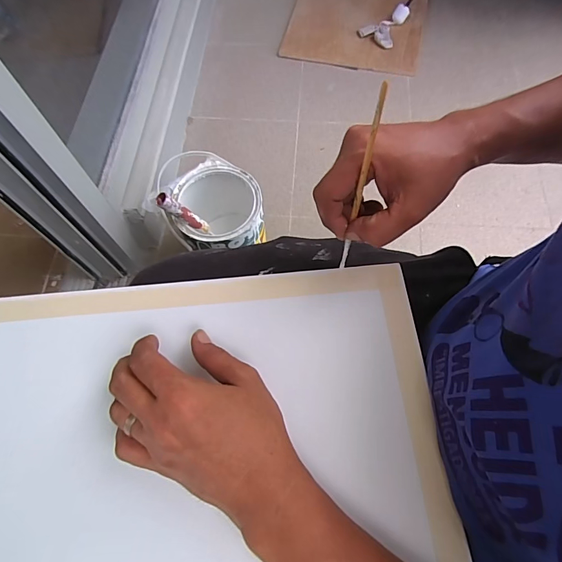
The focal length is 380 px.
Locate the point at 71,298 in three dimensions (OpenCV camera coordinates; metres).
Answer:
(-0.198, 0.017, 0.360)

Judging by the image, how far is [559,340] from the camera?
0.737ft

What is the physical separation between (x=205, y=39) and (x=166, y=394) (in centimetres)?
124.0

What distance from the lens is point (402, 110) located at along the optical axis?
1033mm

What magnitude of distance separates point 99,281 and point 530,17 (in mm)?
1456

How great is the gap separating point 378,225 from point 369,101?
0.90 m

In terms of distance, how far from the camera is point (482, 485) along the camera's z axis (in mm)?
254

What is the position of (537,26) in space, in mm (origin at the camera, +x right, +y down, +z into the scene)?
(771, -764, 1141)

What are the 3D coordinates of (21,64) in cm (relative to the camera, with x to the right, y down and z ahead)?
(-72.1, -60.3, 105.6)

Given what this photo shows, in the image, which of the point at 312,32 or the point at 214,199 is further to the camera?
the point at 312,32

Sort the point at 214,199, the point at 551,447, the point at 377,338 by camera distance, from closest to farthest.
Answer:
1. the point at 551,447
2. the point at 377,338
3. the point at 214,199

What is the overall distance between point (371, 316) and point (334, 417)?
97 millimetres

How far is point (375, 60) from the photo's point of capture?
43.72 inches

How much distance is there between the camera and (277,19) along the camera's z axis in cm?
124.5

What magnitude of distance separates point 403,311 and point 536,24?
1305 mm

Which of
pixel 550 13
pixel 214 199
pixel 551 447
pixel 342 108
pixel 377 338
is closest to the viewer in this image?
pixel 551 447

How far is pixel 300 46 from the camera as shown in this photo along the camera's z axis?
111.1 cm

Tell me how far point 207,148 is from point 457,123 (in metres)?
0.83

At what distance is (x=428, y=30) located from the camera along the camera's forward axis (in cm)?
114.4

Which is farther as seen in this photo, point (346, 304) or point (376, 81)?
point (376, 81)

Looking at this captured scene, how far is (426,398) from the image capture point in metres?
0.33

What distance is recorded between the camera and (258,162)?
3.215 ft

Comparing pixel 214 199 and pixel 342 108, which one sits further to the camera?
pixel 342 108
